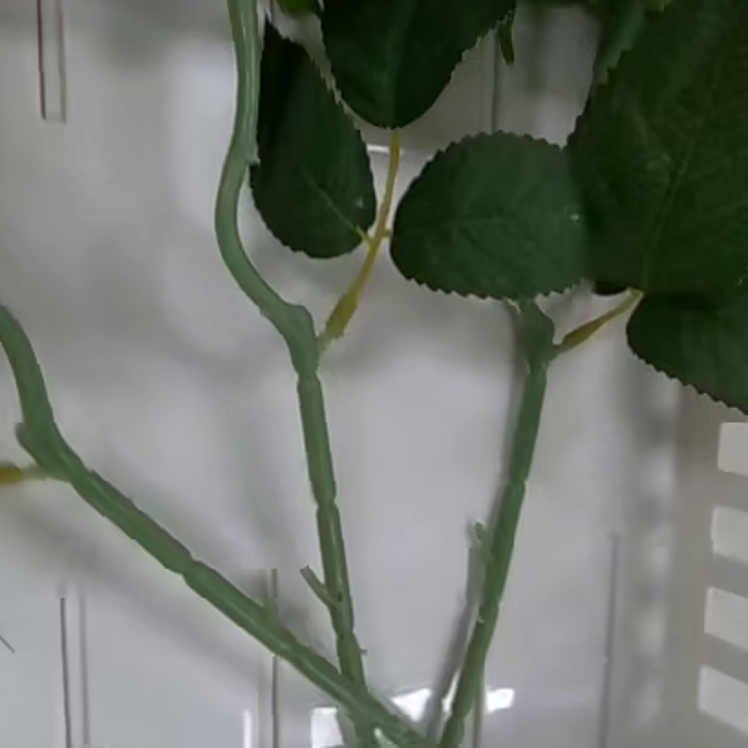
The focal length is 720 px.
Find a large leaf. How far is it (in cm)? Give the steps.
Location: (511, 216)
Edge pixels: (488, 136), (488, 295)
Apparent size = 295 − 136 = 159 px
Physical size ≈ 3.0 cm
Distance from the camera = focal length × physical size ÷ apparent size = 720 × 3.0 ÷ 159 = 13.6 cm
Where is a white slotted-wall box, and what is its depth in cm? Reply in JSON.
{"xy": [624, 619], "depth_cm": 21.4}
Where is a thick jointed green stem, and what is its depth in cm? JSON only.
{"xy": [538, 346], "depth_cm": 19.5}
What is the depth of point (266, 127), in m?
0.156
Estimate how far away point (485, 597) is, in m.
0.201
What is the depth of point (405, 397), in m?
0.187
